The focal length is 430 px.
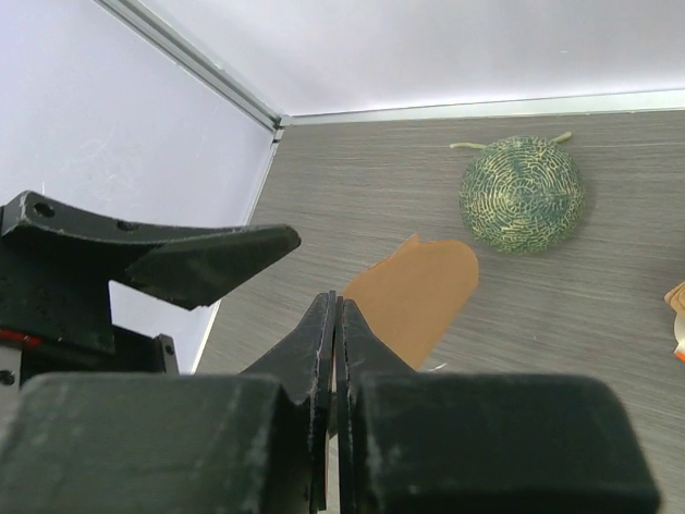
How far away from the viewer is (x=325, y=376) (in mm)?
82

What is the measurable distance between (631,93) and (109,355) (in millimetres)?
551

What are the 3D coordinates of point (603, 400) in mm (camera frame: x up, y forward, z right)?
(-11, 34, 21)

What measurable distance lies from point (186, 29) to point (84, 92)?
7.02 inches

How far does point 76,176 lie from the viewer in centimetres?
62.1

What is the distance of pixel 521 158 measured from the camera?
389 millimetres

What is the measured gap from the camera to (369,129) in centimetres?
67.7

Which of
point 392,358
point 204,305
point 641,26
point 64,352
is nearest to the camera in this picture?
point 392,358

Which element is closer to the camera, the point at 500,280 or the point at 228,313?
the point at 500,280

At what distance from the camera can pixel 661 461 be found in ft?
1.175

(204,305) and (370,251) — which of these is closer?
(204,305)

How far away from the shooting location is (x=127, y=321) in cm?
72.0

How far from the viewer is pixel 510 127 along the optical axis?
535mm

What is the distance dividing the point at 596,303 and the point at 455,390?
0.460 meters

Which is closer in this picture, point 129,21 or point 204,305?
point 204,305

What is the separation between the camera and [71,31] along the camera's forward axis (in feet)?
1.908

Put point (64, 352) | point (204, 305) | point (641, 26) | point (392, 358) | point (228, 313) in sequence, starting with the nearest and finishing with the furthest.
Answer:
point (392, 358) → point (64, 352) → point (204, 305) → point (641, 26) → point (228, 313)

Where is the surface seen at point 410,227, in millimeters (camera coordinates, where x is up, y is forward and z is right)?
(40, 576, 91)

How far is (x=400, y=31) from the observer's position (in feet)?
1.657

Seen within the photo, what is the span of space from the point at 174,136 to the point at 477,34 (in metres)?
0.505

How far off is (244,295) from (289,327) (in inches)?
4.92

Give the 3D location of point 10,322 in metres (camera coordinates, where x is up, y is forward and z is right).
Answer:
(-0.023, 0.147, -0.115)

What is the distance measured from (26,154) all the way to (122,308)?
272mm
